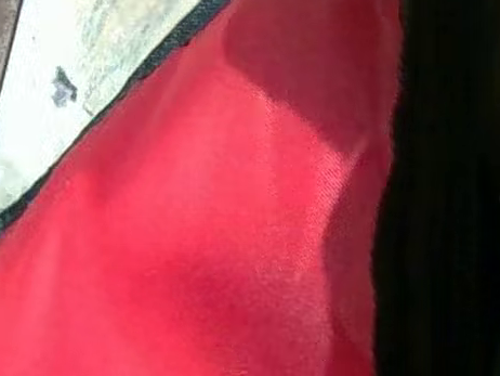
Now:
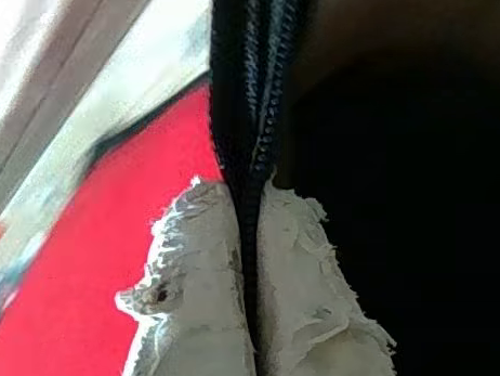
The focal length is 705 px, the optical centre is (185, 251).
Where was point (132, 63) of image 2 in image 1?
[19, 116]
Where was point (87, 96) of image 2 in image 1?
out of view
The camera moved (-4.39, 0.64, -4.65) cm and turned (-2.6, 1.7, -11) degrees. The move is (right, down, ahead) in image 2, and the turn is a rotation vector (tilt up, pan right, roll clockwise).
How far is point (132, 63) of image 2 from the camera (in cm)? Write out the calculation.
In image 1: (19, 116)
Lens distortion: small
Corrected for the turn = (19, 116) rotated by (2.6, -1.7, 11) degrees = (27, 50)
Disparity in x = 27 - 132 = -105 px
Pixels from centre = 27 - 185 = -158 px
Depth = (focal length × move right - pixels from centre × move ahead) / disparity = (705 × (-4.39) - (-158) × (-4.65)) / (-105) = (-3094.95 - 734.7) / (-105) = -3829.65 / (-105) = 36.5 cm
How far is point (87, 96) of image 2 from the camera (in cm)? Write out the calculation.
In image 1: out of view, so can't triangulate
Estimated depth ≈ 41.1 cm
